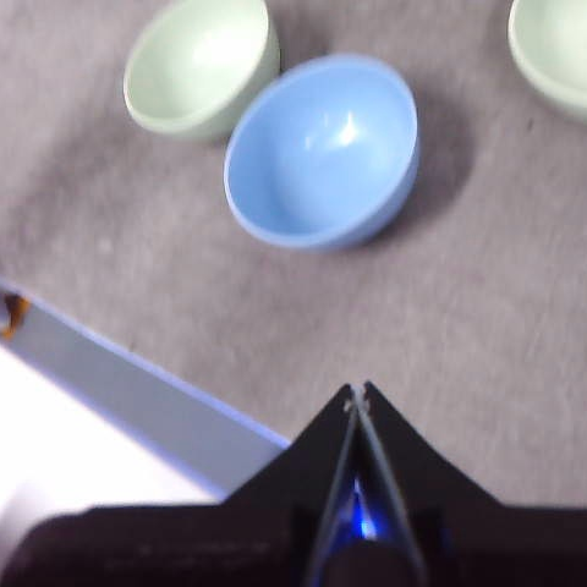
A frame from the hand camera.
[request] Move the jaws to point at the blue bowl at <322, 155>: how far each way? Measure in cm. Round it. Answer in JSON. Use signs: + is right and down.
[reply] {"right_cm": -3, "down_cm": -2}
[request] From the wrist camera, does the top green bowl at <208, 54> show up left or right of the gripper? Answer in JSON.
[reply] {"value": "left"}
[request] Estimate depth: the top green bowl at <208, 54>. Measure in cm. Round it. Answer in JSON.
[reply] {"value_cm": 49}
